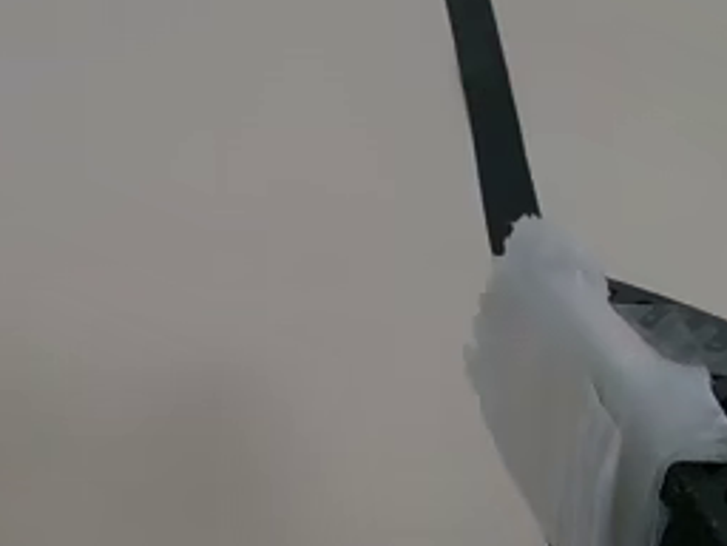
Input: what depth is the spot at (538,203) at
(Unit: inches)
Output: 16.5 inches
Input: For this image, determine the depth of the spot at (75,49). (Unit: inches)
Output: 17.5 inches
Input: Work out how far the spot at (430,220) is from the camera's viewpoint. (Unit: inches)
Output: 16.0 inches
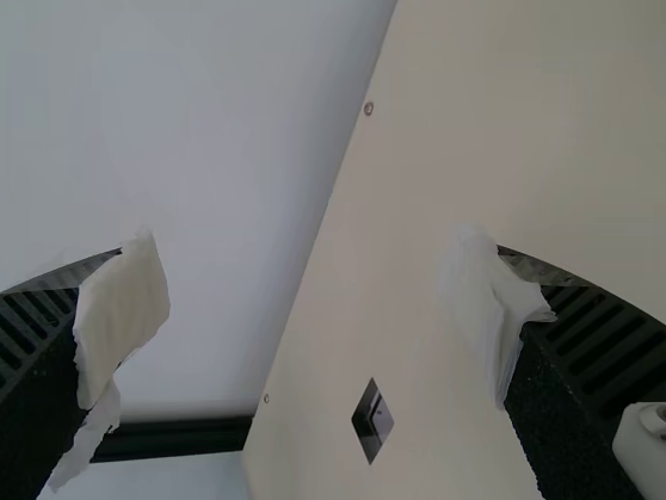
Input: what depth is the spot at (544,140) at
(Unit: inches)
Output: 11.0 inches
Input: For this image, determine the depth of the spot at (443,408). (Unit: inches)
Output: 13.3 inches
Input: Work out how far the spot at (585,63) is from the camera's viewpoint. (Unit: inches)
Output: 10.2 inches
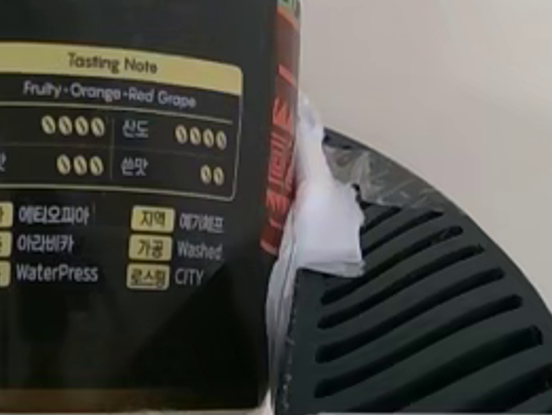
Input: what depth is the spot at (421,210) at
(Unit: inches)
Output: 4.0 inches
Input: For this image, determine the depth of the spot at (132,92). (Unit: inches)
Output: 3.6 inches
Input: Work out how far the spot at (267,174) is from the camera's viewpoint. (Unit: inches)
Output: 4.0 inches
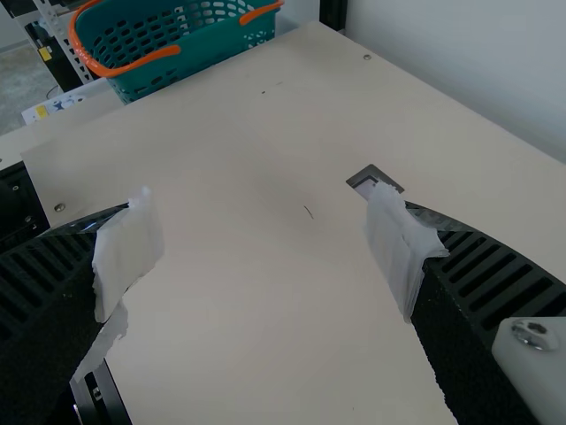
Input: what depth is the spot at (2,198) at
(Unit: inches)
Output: 17.7 inches
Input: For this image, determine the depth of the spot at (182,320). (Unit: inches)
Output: 15.1 inches
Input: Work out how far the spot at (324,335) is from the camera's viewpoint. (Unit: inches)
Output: 14.3 inches
